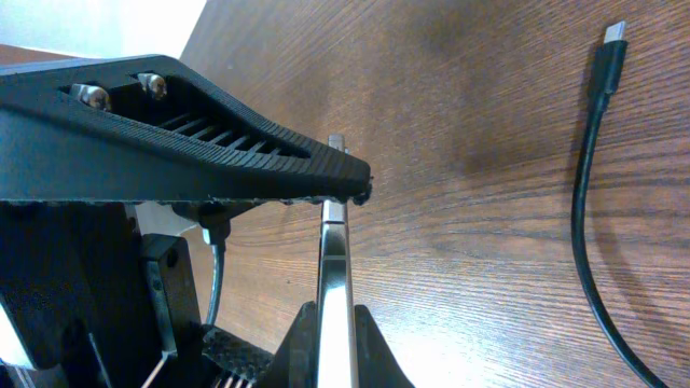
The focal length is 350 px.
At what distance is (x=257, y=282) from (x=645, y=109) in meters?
0.392

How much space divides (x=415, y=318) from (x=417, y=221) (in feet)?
0.201

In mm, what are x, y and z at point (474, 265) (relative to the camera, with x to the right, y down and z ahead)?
(71, 39, 186)

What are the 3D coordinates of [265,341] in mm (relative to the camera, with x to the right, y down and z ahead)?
(-88, 172, 405)

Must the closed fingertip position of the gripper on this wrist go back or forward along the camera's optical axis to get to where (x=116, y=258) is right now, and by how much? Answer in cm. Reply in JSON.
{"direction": "forward", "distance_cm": 2.5}

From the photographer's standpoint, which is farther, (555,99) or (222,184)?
(555,99)

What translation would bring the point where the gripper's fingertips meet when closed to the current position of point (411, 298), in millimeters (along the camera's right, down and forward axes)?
(44, 32, 128)

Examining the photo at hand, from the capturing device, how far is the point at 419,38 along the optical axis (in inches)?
8.59

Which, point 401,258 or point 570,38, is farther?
point 401,258

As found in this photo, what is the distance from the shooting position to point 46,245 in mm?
90

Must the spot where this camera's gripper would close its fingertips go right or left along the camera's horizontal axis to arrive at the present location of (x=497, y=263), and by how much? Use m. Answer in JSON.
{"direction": "right", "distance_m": 0.079}

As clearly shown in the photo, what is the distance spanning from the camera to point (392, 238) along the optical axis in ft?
0.777

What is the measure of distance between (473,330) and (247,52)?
1.365ft

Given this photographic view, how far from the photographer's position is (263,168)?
7.2 centimetres

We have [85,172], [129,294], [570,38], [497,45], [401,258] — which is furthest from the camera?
[401,258]

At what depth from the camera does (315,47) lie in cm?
31.9

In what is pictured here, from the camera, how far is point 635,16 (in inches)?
5.19

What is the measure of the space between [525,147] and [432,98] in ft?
0.215

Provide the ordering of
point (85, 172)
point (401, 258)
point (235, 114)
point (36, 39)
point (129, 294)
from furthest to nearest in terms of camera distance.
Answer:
point (36, 39) → point (401, 258) → point (129, 294) → point (235, 114) → point (85, 172)

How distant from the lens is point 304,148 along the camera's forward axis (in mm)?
85

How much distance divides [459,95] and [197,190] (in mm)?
165

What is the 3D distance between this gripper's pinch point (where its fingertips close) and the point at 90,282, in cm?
8.1

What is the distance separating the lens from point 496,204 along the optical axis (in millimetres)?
177

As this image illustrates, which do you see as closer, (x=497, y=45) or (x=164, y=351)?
(x=164, y=351)

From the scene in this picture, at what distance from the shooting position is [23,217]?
0.275 ft

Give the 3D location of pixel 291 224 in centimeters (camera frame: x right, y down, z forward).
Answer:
(-5.1, 3.2, 35.5)

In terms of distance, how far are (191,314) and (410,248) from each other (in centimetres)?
13.1
